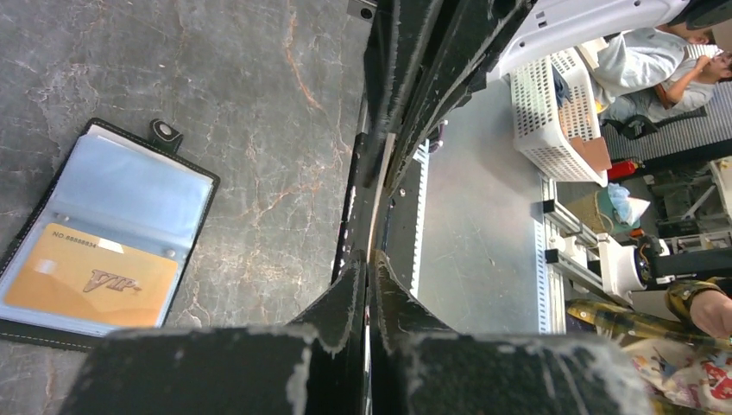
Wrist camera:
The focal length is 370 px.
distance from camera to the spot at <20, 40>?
0.262 metres or so.
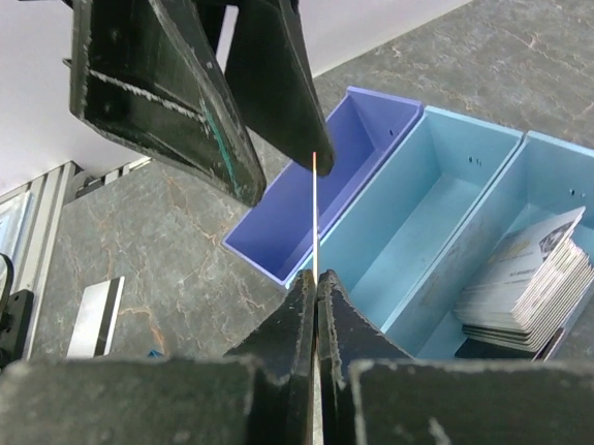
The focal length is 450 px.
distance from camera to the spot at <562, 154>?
0.261 metres or so.
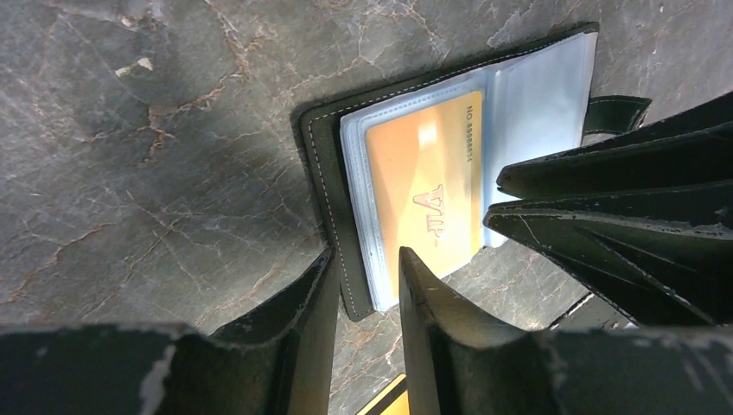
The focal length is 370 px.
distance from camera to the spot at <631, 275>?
0.136 metres or so.
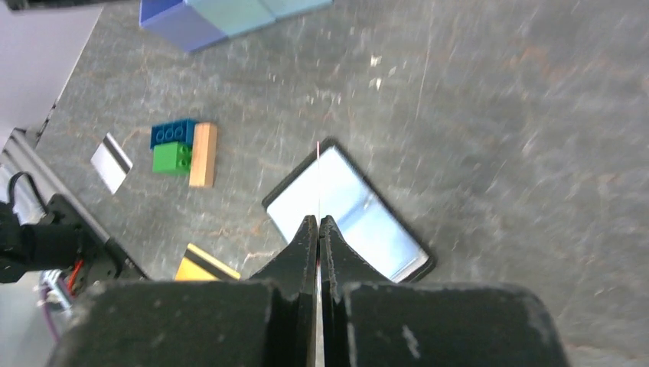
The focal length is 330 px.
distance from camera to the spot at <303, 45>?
0.369 metres or so.
